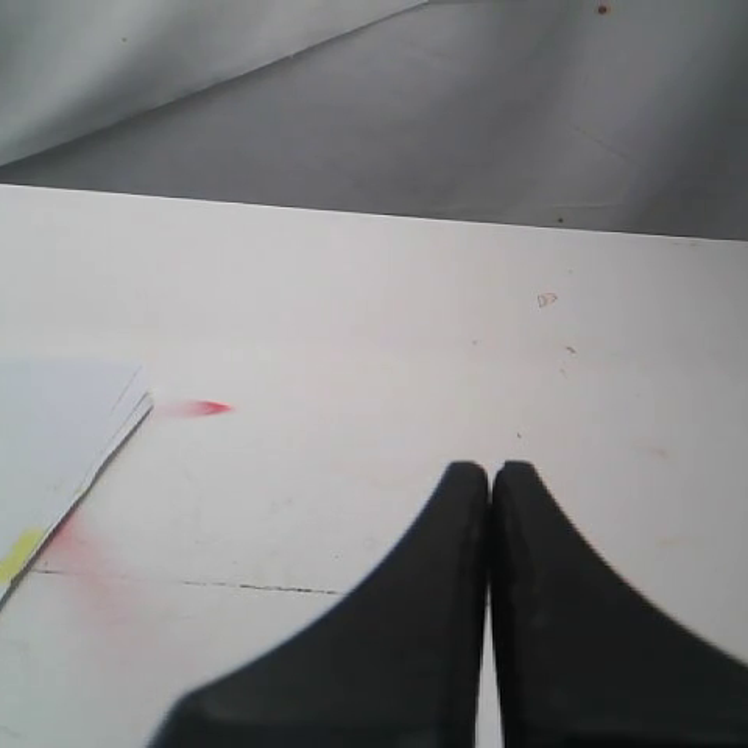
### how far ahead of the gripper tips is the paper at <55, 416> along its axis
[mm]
275mm

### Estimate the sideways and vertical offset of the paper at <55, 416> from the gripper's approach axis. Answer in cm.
left: 22.4cm / down: 10.8cm

